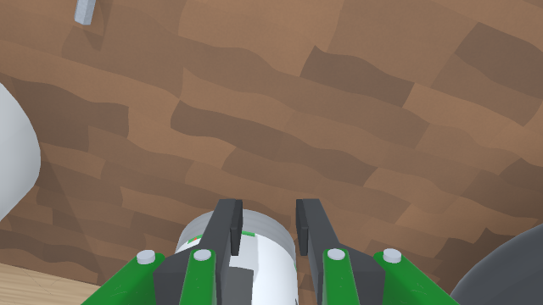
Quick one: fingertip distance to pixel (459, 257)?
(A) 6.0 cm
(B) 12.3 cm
B
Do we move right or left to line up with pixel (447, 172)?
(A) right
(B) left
A
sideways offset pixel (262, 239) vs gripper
Left: 0.3 cm.
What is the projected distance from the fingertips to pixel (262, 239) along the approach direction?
2.0 cm.
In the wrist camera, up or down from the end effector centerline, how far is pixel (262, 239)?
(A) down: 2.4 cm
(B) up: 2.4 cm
A
